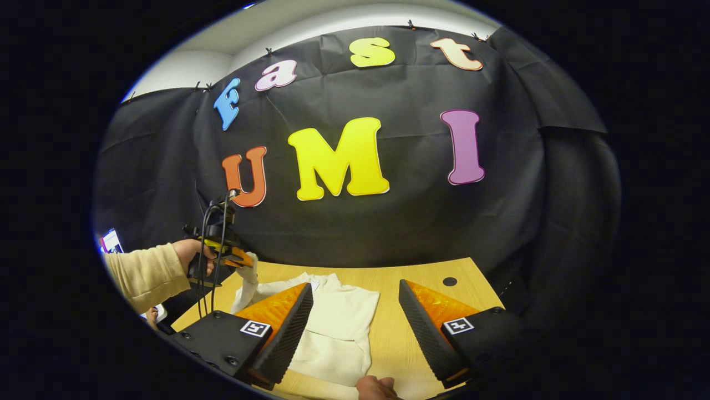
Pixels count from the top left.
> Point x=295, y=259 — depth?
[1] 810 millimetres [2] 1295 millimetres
1
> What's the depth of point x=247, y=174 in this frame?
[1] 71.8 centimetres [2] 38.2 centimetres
1
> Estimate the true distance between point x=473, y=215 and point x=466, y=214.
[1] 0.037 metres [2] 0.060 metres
1
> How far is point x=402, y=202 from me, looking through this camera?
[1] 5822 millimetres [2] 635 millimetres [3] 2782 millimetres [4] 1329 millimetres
2
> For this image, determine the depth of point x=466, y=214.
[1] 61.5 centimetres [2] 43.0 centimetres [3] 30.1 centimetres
1
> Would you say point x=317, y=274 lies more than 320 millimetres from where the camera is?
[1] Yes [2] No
1
